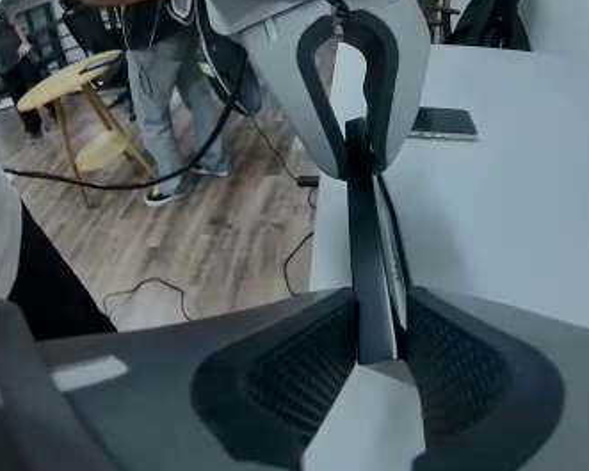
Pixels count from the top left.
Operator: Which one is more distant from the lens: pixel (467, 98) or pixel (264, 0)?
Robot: pixel (467, 98)
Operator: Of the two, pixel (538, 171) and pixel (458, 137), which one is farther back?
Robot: pixel (458, 137)
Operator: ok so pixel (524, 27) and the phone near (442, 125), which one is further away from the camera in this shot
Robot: pixel (524, 27)
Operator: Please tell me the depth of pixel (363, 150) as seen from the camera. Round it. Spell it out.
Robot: fifteen centimetres
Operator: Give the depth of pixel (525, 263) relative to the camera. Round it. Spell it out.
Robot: sixteen centimetres
